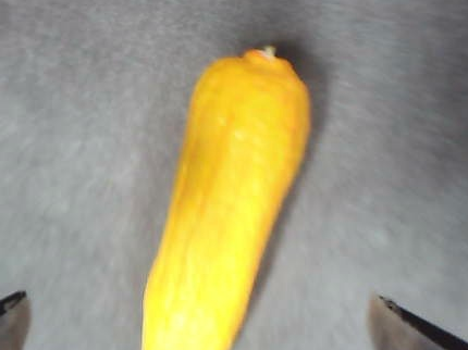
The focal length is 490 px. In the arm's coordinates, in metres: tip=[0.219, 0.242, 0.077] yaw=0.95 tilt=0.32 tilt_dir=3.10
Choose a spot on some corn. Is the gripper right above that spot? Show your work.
Corn: at (222, 225)
Spot straight below the gripper: (226, 275)
Gap right in the image ≈ -0.001 m
Gap up in the image ≈ 0.017 m
Image right, in the arm's axes = (cos(yaw), sin(yaw)) = (cos(0.95), sin(0.95)) = (0.582, 0.813)
Image up, in the arm's axes = (-sin(yaw), cos(yaw)) = (-0.813, 0.582)
Move = gap right · image right + gap up · image up = -0.001 · (0.582, 0.813) + 0.017 · (-0.813, 0.582) = (-0.014, 0.009) m
Target = tip + move = (0.219, 0.242) + (-0.014, 0.009) = (0.205, 0.251) m
Distance to move = √((-0.014)² + 0.009²) = 0.017 m
Lined up (within 0.02 m)? 0.017 < 0.02, so yes
